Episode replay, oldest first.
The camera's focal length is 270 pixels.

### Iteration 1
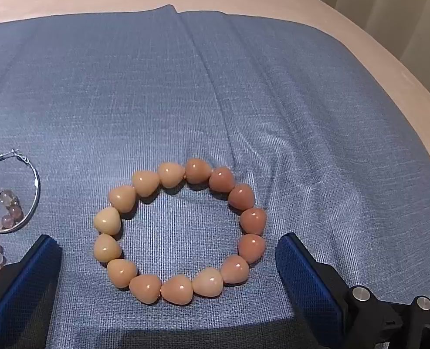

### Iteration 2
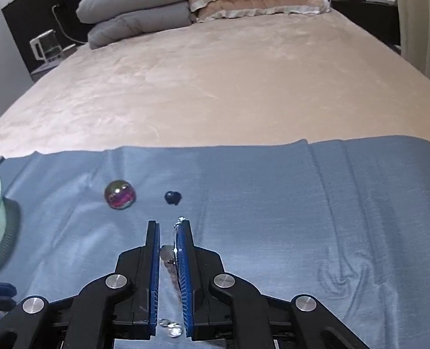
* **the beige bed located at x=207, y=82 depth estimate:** 595 millimeters.
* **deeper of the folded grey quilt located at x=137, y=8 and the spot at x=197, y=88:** The folded grey quilt located at x=137, y=8.
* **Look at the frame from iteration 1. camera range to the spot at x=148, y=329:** 82 millimeters.
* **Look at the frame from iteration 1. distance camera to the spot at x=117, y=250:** 93 millimeters.
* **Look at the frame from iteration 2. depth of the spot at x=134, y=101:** 591 millimeters.
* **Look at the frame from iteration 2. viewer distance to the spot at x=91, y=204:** 360 millimeters.
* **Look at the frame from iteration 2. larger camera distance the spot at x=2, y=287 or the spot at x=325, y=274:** The spot at x=325, y=274.
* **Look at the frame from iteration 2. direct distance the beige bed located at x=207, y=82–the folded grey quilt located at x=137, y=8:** 904 millimeters.
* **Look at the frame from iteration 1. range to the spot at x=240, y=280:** 96 millimeters.
